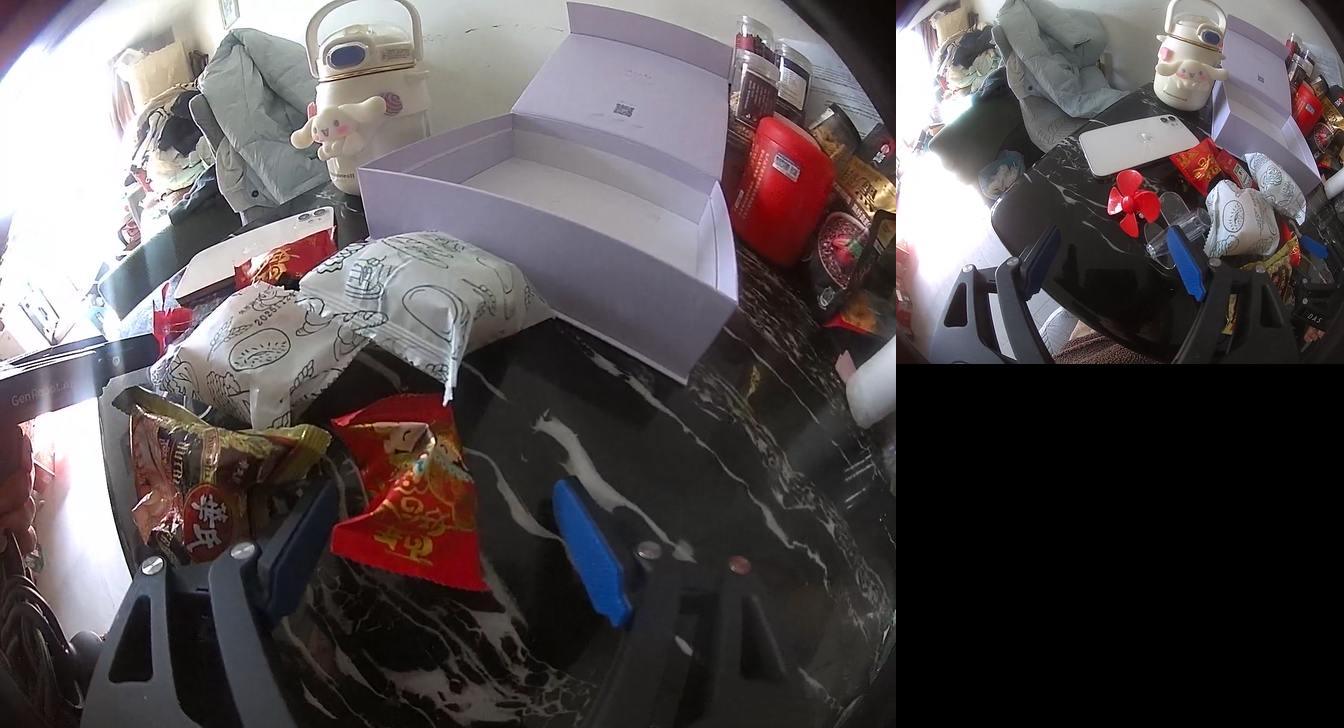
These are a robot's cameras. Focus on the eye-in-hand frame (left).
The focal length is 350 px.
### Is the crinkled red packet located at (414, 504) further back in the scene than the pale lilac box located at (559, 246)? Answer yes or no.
No

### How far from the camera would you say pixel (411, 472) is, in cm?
Roughly 10.6 cm.

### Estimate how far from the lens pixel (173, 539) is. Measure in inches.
It's 3.1 in away.

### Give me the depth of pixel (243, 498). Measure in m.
It's about 0.099 m away.

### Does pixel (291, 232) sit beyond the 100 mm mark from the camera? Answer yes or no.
Yes

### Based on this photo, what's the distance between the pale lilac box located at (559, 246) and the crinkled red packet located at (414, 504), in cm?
I get 12.9 cm.

